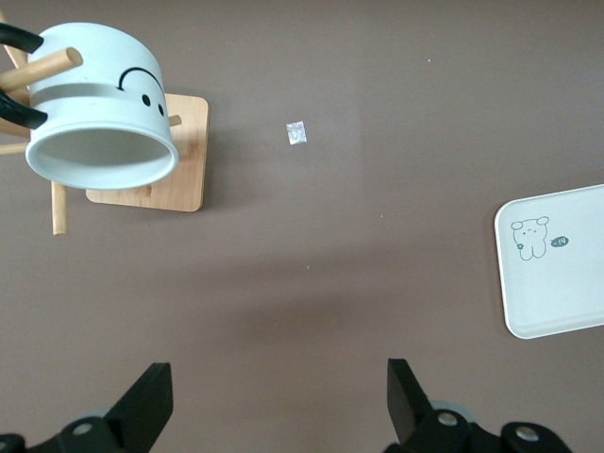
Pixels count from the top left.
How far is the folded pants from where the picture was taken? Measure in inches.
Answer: not visible
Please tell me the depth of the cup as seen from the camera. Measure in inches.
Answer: 9.1
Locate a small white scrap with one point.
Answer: (295, 133)
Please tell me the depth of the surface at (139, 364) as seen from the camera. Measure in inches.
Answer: 21.8
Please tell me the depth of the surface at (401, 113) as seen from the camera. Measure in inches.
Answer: 21.0
